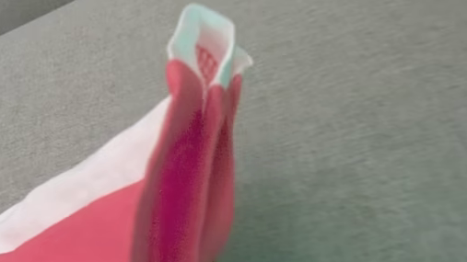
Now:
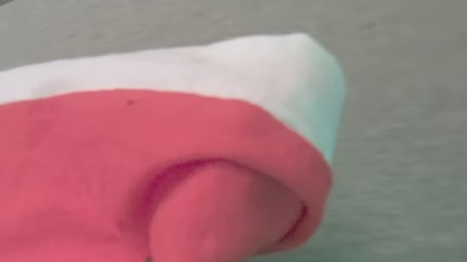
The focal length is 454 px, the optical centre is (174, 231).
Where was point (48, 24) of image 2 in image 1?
out of view
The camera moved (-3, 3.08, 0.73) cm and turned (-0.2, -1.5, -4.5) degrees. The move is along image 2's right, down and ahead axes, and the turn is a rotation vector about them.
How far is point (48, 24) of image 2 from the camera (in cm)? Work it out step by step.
Match in image 1: out of view, so can't triangulate
Estimated depth ≈ 25.4 cm
